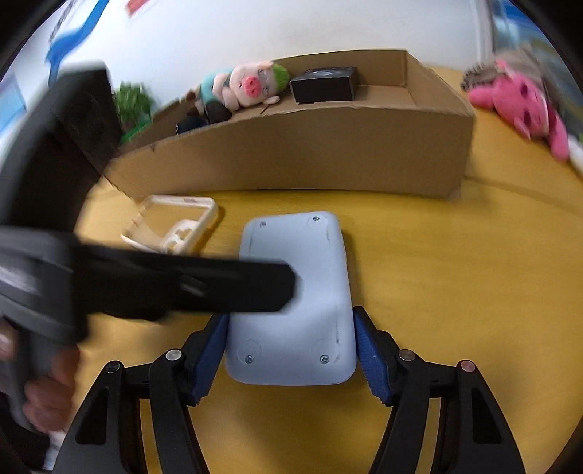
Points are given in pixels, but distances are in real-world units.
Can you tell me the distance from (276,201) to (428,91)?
0.719 ft

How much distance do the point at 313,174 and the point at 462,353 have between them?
0.167 meters

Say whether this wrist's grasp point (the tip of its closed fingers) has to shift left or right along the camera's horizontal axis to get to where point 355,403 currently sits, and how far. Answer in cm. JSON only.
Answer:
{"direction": "right", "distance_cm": 3.4}

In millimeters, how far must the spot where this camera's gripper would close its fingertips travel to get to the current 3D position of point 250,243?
50

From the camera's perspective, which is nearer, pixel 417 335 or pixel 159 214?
pixel 417 335

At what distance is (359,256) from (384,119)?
91mm

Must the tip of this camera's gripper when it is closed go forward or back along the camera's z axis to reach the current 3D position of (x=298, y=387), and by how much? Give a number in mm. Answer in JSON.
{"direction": "back", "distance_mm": 21}

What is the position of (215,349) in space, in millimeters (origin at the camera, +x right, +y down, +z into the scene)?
(-33, 44, 91)

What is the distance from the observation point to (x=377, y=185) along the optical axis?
0.540 feet

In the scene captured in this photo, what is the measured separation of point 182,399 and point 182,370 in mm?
13

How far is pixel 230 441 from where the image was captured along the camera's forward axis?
3.75 inches

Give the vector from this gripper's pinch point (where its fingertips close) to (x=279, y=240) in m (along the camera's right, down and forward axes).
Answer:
(-0.007, -0.044, 0.008)

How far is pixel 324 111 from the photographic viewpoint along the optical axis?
0.377 feet

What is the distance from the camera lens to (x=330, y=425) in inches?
3.60

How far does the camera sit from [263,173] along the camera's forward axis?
184mm

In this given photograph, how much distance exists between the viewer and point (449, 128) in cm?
9.5

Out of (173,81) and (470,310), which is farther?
(173,81)

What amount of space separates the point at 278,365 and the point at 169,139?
7.67 inches

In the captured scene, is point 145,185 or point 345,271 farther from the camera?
point 145,185

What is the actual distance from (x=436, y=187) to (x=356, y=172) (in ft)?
0.220

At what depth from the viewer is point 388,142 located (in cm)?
12.3

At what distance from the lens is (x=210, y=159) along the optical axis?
0.179 meters

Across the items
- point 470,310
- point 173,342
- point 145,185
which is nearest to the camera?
point 470,310

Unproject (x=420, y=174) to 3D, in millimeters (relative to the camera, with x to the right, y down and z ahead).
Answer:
(97, -57, 138)

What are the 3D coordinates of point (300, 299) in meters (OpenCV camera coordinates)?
(0.006, 0.024, 0.112)

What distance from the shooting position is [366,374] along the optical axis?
8.5 cm

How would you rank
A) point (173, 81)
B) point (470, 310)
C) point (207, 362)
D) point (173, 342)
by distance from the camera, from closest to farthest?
point (207, 362)
point (470, 310)
point (173, 342)
point (173, 81)
